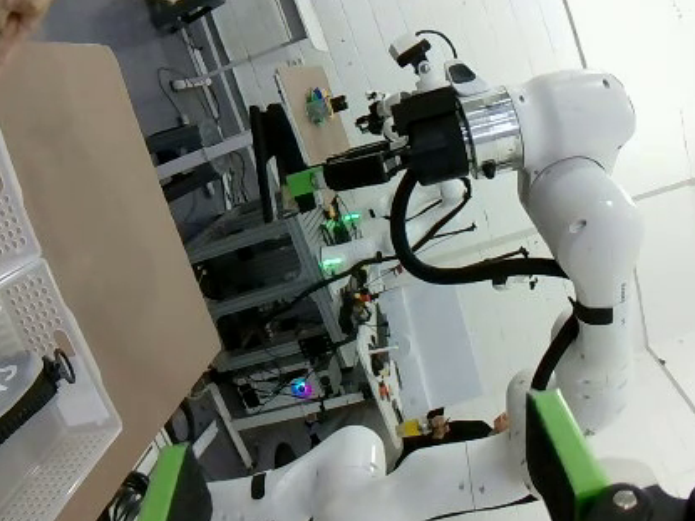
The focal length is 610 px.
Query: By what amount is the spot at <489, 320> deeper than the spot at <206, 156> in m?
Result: 1.80
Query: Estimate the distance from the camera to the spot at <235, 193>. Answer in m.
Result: 3.68
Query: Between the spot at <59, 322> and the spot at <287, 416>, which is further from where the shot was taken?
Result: spot at <287, 416>
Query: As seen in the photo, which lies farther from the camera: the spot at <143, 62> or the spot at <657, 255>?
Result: spot at <657, 255>
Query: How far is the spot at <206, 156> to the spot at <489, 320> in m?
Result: 2.53
